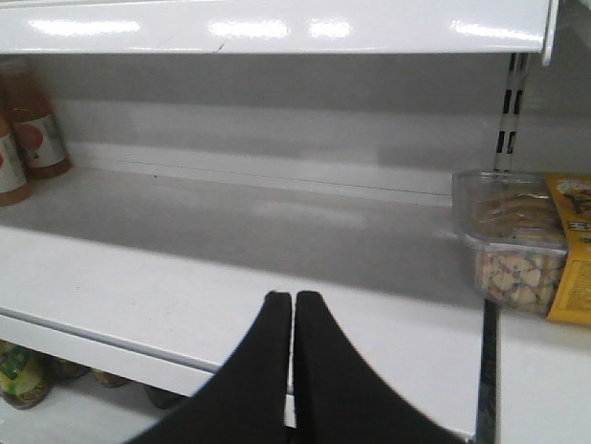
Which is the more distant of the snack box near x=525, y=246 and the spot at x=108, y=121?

spot at x=108, y=121

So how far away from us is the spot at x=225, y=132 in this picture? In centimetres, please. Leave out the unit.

71.6

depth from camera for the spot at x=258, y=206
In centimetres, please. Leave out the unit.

68.5

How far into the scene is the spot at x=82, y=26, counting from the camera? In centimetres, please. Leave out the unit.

28.4

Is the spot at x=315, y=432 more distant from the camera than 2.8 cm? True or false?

True

